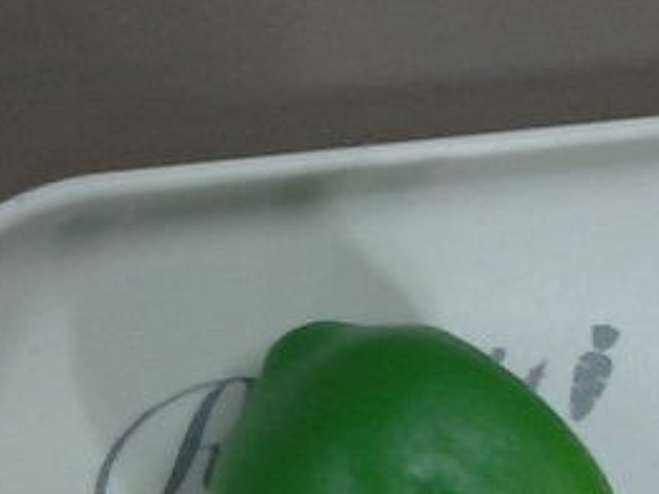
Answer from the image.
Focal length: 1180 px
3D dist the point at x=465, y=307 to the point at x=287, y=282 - 3.0cm
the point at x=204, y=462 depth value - 18.9cm
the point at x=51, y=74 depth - 17.3cm
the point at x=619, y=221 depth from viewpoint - 19.9cm
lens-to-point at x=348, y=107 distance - 18.5cm
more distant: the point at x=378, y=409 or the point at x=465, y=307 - The point at x=465, y=307
